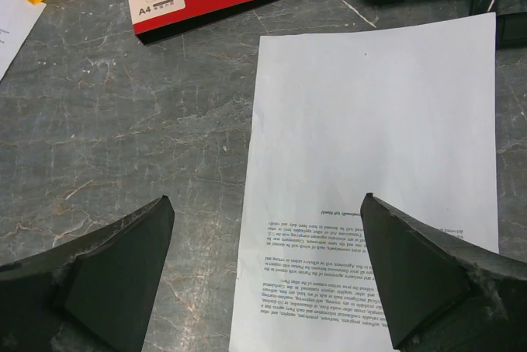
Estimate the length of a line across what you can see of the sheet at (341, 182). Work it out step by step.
True size ≈ 20.9 cm
Endpoints: (246, 182), (495, 182)
Size in the image = 495 − 246 = 249 px
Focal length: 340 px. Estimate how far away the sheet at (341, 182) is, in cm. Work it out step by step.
Distance from the camera = focal length × true size ÷ size in the image = 340 × 20.9 ÷ 249 = 28.5 cm
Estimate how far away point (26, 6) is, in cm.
40.4
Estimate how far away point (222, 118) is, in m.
0.327
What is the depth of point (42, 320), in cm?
6.4
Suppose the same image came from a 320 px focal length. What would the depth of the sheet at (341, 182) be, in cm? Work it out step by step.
Distance from the camera = focal length × true size ÷ size in the image = 320 × 20.9 ÷ 249 = 26.9 cm
